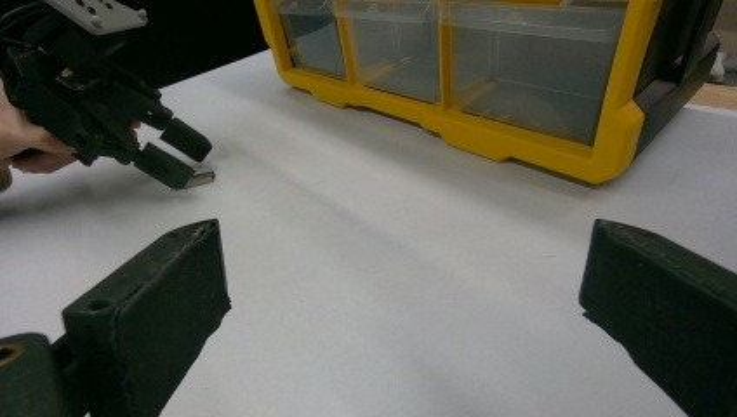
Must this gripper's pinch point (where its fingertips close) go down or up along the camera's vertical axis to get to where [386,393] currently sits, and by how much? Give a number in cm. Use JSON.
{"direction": "down", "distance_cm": 7.1}

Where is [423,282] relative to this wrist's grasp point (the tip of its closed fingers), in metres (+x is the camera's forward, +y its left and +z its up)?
(0.088, -0.021, -0.033)

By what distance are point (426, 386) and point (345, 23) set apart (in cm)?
31.5

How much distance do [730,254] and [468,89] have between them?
0.593 ft

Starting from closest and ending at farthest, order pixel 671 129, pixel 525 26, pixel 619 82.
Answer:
1. pixel 619 82
2. pixel 525 26
3. pixel 671 129

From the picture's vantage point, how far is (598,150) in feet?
0.712

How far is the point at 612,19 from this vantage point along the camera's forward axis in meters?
0.185

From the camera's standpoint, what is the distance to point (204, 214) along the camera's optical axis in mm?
285

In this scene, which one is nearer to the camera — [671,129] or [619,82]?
[619,82]

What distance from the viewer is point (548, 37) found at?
209mm

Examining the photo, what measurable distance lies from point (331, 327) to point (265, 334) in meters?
0.034

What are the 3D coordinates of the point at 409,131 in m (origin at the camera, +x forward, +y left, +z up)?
(0.339, -0.037, 0.069)

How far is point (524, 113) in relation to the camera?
0.846 feet

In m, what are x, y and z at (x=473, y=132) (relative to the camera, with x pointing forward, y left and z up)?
(0.279, -0.078, 0.056)

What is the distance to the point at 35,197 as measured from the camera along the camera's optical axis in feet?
1.150

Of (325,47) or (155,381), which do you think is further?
(325,47)

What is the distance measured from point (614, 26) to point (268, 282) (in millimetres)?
225

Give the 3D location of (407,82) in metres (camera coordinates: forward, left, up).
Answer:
(0.328, -0.034, 0.109)

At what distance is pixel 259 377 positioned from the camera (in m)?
0.171

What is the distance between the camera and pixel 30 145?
0.271m

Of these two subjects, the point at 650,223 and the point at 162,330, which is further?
the point at 650,223

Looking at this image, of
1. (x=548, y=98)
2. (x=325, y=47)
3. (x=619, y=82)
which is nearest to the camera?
(x=619, y=82)

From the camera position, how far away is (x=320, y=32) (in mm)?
387

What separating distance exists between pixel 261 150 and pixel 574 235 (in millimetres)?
268

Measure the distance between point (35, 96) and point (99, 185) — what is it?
0.118 metres

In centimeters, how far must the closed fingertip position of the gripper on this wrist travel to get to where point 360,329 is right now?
9.0

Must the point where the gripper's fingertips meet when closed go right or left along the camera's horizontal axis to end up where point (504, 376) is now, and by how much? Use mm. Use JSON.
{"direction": "right", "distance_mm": 48}
